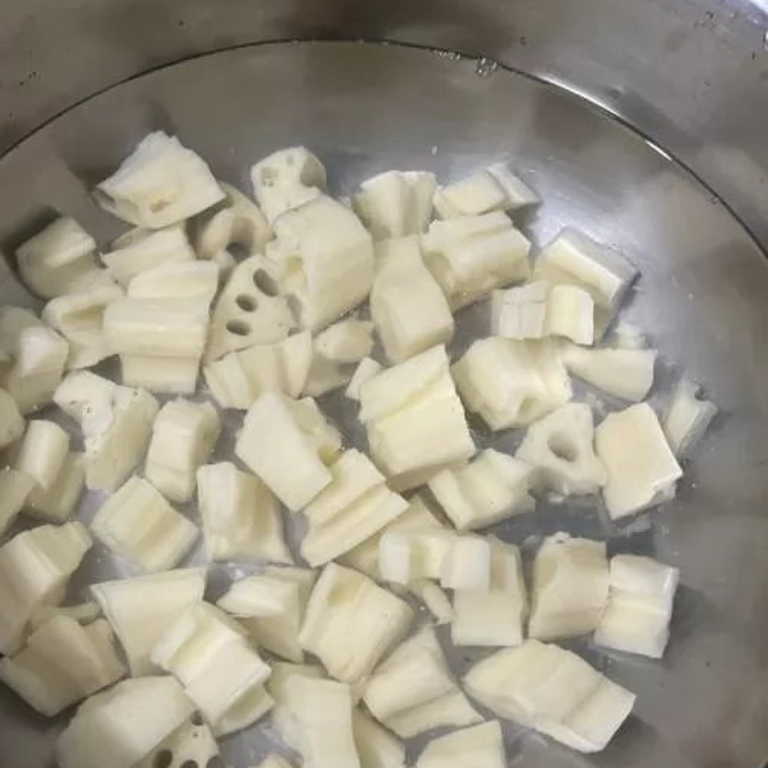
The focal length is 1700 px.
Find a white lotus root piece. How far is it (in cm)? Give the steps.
Location: (551, 695)
Opposite edges: (472, 667), (624, 719)
Apparent span = √((624 - 472)² + (719 - 667)²) = 161 px
Actual span ≈ 3.9 cm
Distance from the camera = focal length · actual span / apparent span = 1700 · 3.9 / 161 = 41.2 cm
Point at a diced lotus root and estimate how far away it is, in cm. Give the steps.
Location: (249, 310)
Opposite edges: (216, 359), (272, 264)
Apparent span = √((272 - 216)² + (359 - 264)²) = 110 px
Actual span ≈ 2.9 cm
Distance from the camera = focal length · actual span / apparent span = 1700 · 2.9 / 110 = 44.8 cm
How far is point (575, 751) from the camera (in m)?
0.42
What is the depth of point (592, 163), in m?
0.47
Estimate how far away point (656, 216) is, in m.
0.46
